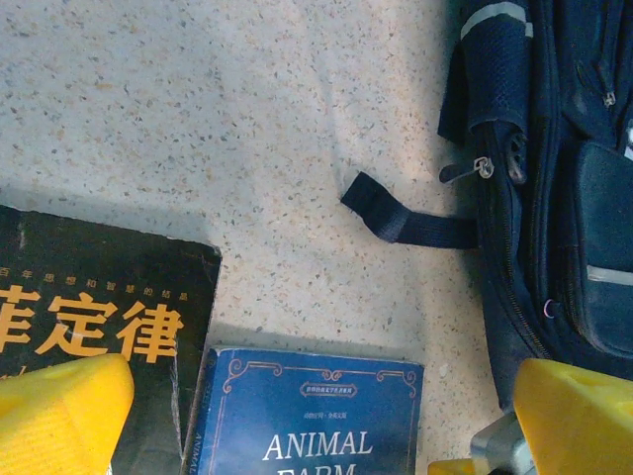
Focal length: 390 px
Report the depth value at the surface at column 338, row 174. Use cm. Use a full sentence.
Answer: Looking through the camera, the surface at column 338, row 174 is about 26 centimeters away.
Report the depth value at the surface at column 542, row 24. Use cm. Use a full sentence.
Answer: Looking through the camera, the surface at column 542, row 24 is about 27 centimeters away.
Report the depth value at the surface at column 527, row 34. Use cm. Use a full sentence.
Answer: Looking through the camera, the surface at column 527, row 34 is about 27 centimeters away.
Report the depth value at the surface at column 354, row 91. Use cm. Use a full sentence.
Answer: Looking through the camera, the surface at column 354, row 91 is about 27 centimeters away.
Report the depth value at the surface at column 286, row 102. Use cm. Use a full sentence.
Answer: Looking through the camera, the surface at column 286, row 102 is about 25 centimeters away.
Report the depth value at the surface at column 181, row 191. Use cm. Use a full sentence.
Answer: Looking through the camera, the surface at column 181, row 191 is about 21 centimeters away.
